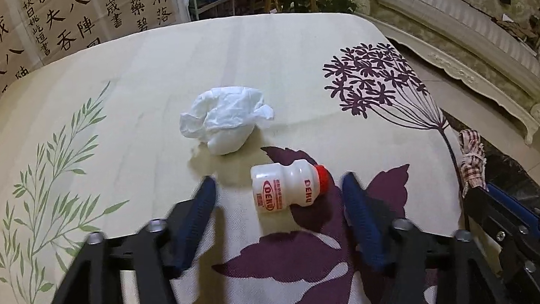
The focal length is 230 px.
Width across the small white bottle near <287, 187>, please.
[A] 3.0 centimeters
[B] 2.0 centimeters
[B]
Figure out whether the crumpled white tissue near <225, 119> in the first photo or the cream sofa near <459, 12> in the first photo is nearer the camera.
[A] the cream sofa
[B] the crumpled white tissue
[B]
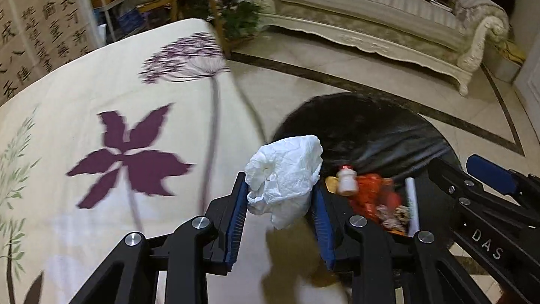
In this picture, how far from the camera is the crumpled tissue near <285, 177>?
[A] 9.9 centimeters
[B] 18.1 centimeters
[A]
